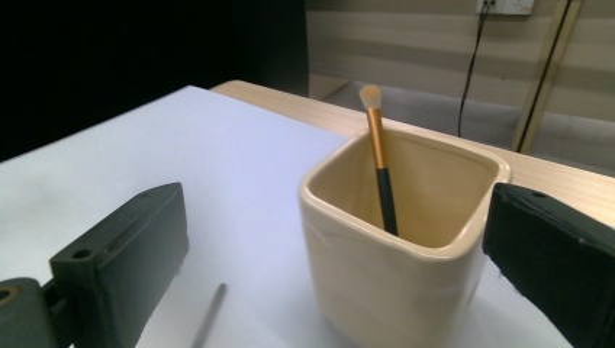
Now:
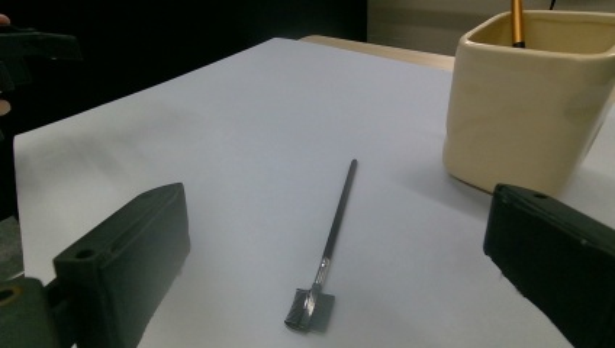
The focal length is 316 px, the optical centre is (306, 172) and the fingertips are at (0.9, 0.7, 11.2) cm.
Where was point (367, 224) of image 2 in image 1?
out of view
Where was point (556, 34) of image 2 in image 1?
[424, 159]
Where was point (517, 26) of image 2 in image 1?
[377, 151]
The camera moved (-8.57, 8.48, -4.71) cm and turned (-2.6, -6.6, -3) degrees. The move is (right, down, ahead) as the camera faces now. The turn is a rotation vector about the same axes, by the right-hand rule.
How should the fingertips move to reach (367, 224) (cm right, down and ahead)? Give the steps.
Match in image 1: out of view, so can't triangulate
Depth ≈ 23.6 cm
Right of the camera = (x − centre x) × depth ÷ focal length = (367 − 306) × 23.6 ÷ 316 = 4.6 cm
Down from the camera = (y − centre y) × depth ÷ focal length = (224 − 172) × 23.6 ÷ 316 = 3.9 cm
Offset = (right, down, depth) − fingertips = (4.6, 3.9, 23.6) − (0.9, 0.7, 11.2) = (3.7, 3.2, 12.4) cm
Between the fingers? no
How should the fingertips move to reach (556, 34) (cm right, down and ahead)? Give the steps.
Match in image 1: (424, 159)
Lens distortion: small
Without the rotation = (424, 159) rotated by (2.6, 6.6, 3) degrees = (469, 151)
Shift in y = 151 − 34 = 117 px
Pixels from centre = 151 − 172 = -21 px
Depth = (focal length × move down − pixels from centre × move ahead) ÷ shift = (316 × 8.48 − (-21) × (-4.71)) ÷ 117 = (2679.68 − 98.91) ÷ 117 = 2580.77 ÷ 117 = 22.1 cm
Right of the camera ≈ 17.6 cm
Down from the camera ≈ -9.8 cm
Offset = (right, down, depth) − fingertips = (17.6, -9.8, 22.1) − (0.9, 0.7, 11.2) = (16.7, -10.5, 10.9) cm
Between the fingers? no
